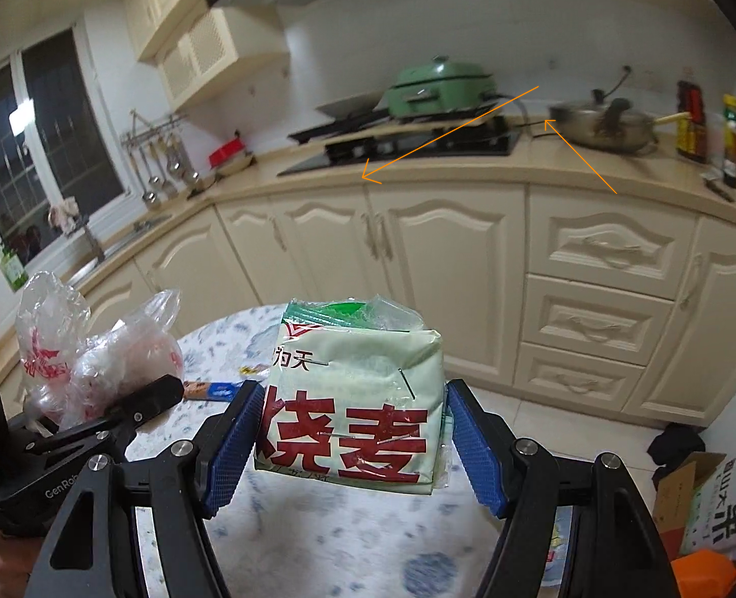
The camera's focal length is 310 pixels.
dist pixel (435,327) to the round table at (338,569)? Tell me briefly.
Just about 0.784 m.

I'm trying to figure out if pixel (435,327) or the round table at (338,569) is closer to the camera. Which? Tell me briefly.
the round table at (338,569)

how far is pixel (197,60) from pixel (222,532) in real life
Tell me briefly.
1.663 m or so.

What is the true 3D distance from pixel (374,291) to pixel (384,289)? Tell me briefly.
Roughly 0.037 m in a straight line.

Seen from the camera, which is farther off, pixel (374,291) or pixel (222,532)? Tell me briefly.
Pixel (374,291).

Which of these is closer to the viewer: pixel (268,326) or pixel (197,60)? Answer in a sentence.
Pretty sure it's pixel (268,326).

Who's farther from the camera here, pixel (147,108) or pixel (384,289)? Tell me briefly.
Probably pixel (147,108).

